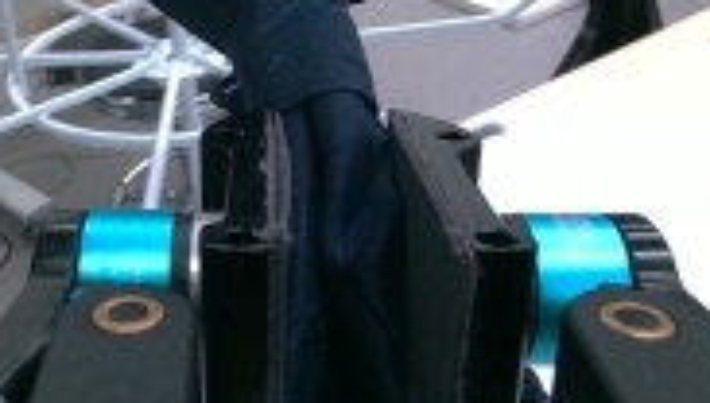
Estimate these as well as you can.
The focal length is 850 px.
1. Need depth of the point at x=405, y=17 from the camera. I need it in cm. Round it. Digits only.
243
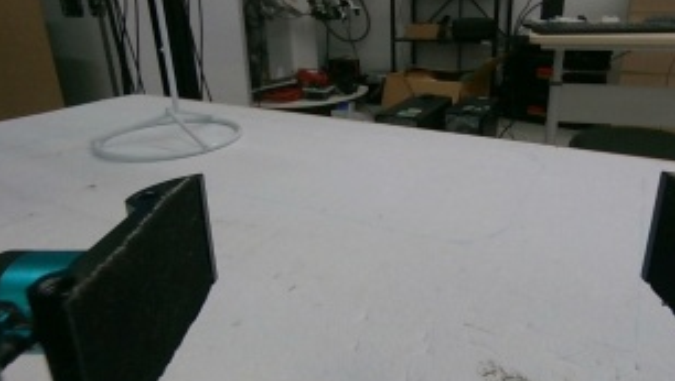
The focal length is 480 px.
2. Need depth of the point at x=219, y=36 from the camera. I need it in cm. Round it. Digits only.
208
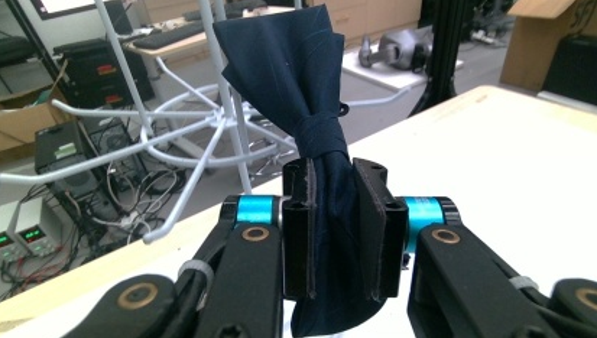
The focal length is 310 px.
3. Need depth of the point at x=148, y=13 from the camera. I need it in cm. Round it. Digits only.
203
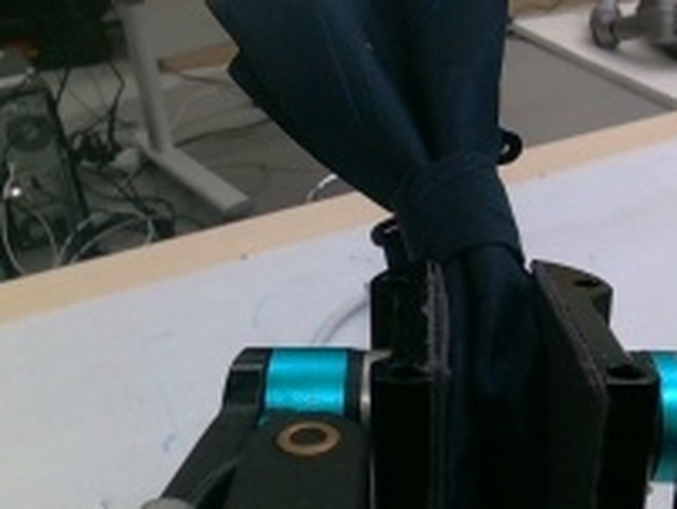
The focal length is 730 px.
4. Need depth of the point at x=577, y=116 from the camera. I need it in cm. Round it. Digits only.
218
